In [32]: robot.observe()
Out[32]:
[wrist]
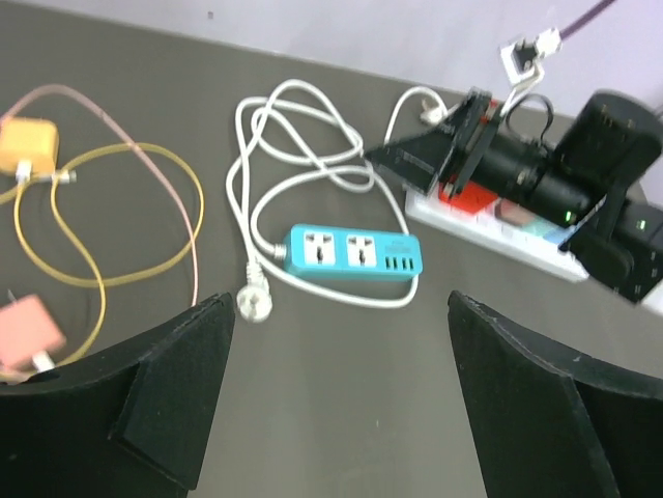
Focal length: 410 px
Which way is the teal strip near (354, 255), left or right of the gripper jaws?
right
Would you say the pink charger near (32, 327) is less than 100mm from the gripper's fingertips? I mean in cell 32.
no
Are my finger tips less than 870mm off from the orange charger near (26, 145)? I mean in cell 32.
yes
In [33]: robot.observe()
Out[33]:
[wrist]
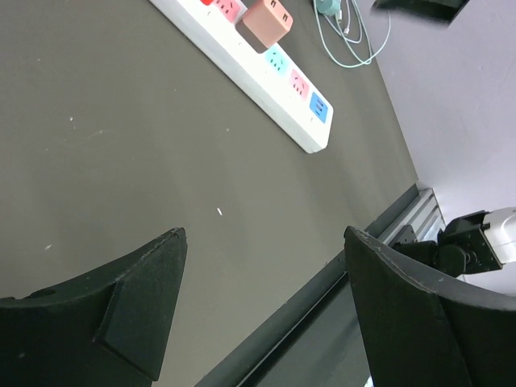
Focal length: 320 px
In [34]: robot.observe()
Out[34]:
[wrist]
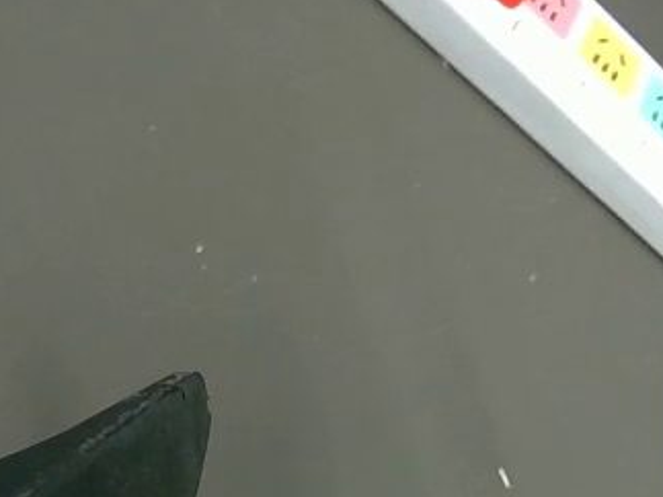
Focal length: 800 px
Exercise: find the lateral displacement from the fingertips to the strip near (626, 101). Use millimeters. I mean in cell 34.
90 right
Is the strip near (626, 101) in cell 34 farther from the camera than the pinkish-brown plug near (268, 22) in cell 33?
yes
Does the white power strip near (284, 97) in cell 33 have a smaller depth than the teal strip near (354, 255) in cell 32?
yes
